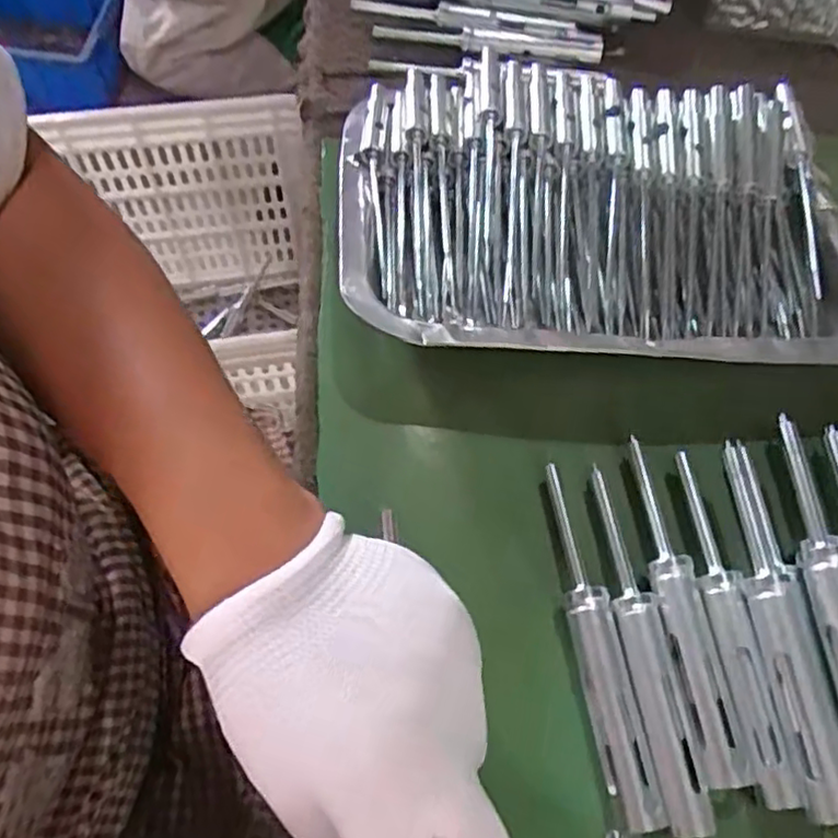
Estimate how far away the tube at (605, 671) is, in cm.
28.5
